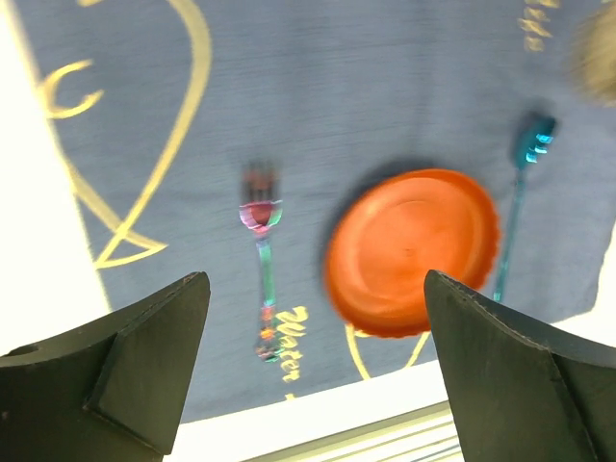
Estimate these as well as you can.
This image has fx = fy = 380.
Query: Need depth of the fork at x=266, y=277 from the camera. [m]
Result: 0.331m.
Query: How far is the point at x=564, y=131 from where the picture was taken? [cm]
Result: About 36.1cm from the camera.
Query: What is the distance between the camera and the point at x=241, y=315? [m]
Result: Looks like 0.338m.
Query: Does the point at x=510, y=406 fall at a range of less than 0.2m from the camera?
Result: Yep
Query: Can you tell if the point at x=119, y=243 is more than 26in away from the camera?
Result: Nope
